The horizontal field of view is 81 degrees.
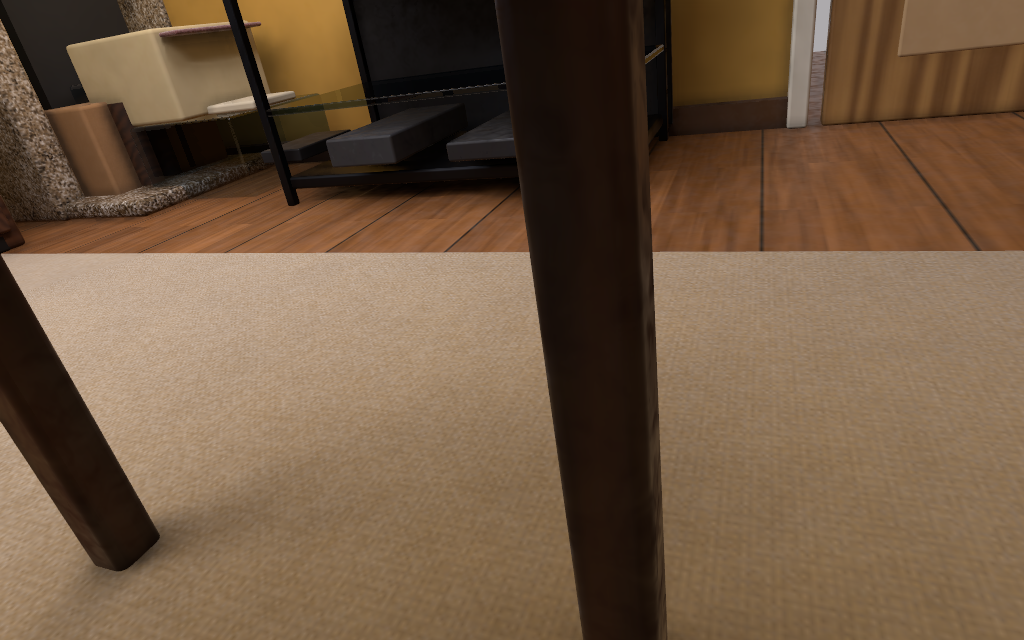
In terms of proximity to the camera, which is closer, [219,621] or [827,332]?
[219,621]

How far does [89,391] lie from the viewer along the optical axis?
0.947 metres

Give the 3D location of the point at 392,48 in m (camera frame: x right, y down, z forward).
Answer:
(-0.442, -1.005, 2.213)

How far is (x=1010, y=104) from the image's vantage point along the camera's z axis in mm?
1695

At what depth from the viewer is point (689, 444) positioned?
0.638 metres

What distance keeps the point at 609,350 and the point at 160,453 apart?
28.18 inches

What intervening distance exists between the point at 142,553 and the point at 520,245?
0.904 metres

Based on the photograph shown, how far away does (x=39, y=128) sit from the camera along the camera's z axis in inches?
84.52

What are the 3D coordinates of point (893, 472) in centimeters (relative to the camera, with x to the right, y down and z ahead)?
(36.0, 14.4, 56.4)

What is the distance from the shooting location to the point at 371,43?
223.2 cm

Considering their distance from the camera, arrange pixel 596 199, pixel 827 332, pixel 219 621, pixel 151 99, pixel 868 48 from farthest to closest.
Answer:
pixel 151 99, pixel 868 48, pixel 827 332, pixel 219 621, pixel 596 199

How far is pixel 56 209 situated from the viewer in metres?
2.225

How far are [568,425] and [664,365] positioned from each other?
507 millimetres

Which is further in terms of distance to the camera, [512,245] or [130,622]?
[512,245]

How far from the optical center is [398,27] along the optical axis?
7.111 feet

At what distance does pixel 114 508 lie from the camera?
57.9cm

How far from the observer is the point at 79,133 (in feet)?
7.145

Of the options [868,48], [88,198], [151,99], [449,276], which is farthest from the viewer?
[88,198]

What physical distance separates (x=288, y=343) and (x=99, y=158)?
1781 millimetres

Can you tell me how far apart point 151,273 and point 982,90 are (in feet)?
7.527

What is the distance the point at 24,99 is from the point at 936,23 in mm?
2925

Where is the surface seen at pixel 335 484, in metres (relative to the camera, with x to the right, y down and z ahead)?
(-0.196, 0.182, 0.663)

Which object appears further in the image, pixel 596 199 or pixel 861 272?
pixel 861 272
